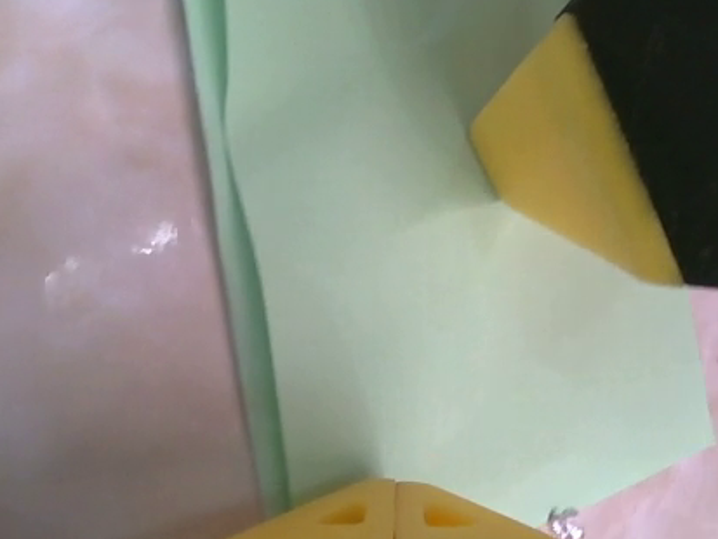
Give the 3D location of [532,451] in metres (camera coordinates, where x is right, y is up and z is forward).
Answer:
(0.029, -0.031, 0.114)

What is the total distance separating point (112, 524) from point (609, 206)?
68mm

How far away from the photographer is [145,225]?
82 millimetres

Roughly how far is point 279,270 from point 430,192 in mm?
29

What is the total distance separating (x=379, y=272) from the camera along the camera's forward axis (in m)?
0.100

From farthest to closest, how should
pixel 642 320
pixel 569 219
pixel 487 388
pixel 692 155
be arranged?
pixel 642 320 → pixel 487 388 → pixel 569 219 → pixel 692 155

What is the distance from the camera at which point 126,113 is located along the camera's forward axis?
8.2 cm

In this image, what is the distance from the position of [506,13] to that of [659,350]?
0.238 ft

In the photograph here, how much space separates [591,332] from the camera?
4.90 inches

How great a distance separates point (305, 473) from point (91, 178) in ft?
0.151

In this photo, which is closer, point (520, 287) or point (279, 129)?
point (279, 129)

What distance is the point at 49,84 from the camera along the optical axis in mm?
78

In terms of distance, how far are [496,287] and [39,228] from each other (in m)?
0.069

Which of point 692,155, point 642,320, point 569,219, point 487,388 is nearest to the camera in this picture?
point 692,155

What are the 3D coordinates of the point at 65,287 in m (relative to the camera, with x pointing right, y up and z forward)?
(-0.033, -0.002, 0.077)

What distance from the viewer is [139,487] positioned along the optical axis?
8.0 centimetres

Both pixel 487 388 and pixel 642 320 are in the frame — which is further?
pixel 642 320

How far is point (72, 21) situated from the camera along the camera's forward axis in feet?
0.261

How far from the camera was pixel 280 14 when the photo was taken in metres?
0.094

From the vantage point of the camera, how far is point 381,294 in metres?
0.100

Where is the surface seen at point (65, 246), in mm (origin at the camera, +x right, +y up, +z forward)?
(-33, 3, 77)

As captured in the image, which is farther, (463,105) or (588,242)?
(463,105)
